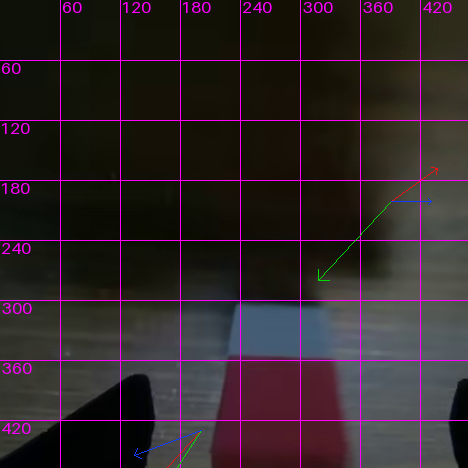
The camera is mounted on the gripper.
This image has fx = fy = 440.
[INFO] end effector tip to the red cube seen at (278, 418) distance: 13 mm.
